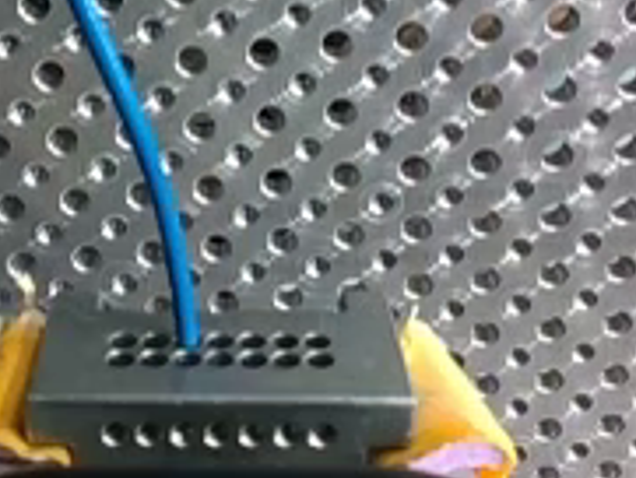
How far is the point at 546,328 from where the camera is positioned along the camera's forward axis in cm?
34.6

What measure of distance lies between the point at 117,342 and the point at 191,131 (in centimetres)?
18.8

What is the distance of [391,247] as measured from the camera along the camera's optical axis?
322 mm

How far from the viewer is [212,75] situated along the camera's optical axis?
291 mm

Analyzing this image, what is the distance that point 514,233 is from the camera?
0.32 m

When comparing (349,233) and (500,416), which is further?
(500,416)

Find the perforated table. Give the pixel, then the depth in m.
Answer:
(599, 107), 0.305 m

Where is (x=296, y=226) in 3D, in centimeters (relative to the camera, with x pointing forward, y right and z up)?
(31.7, -0.6, 0.4)

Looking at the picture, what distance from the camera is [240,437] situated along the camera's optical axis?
113 mm

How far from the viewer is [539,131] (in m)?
0.31

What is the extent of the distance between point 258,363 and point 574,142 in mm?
211

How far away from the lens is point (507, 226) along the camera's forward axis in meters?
0.32

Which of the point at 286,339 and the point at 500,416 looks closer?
the point at 286,339

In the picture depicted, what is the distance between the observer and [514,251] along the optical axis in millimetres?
330

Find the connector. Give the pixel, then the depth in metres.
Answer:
(219, 374), 0.113 metres

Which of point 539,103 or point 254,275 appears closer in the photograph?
point 539,103

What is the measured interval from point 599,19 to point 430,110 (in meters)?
0.05

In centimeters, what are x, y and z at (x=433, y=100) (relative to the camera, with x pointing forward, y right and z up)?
(30.0, 3.2, 3.9)
